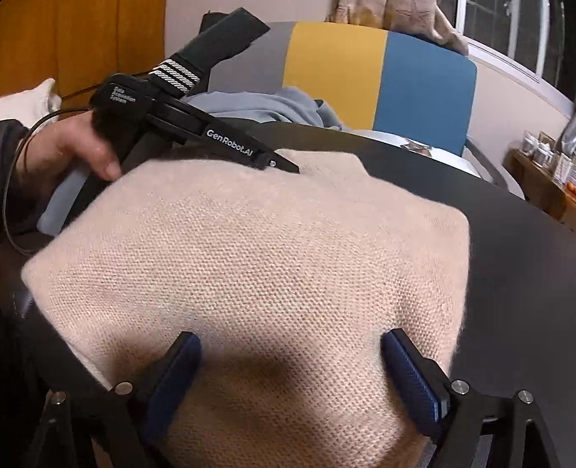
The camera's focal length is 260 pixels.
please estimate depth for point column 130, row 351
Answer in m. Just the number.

0.095

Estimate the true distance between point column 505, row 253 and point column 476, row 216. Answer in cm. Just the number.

7.1

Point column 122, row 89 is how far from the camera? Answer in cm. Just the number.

12.2

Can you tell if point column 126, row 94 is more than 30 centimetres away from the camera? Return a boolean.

false

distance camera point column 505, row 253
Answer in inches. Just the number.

9.0

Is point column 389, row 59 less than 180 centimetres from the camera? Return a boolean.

true

